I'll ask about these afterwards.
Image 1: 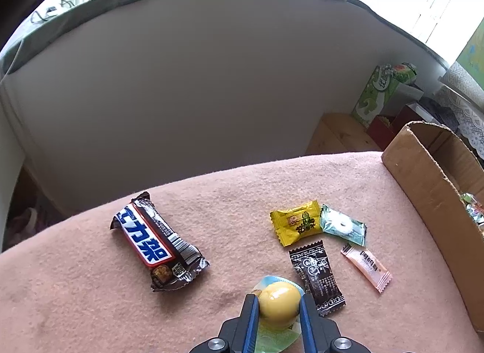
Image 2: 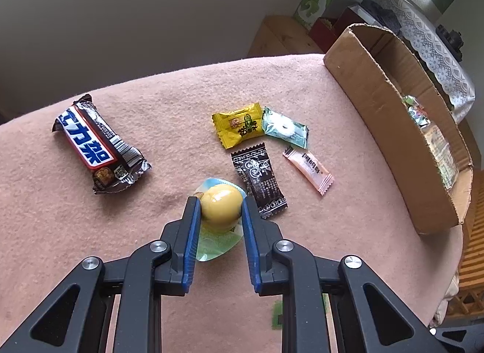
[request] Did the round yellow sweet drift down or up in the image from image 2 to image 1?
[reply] down
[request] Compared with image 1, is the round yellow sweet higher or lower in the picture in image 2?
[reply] higher
